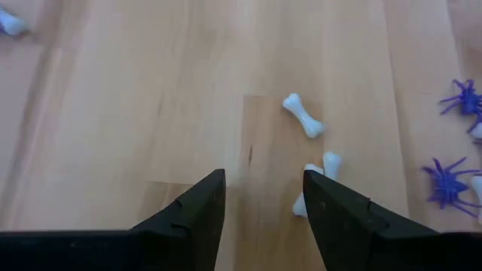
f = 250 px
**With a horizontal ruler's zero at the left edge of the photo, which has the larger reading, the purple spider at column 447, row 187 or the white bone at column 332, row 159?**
The purple spider.

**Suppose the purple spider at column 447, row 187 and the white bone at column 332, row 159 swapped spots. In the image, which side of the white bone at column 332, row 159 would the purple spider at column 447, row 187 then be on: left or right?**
Left.

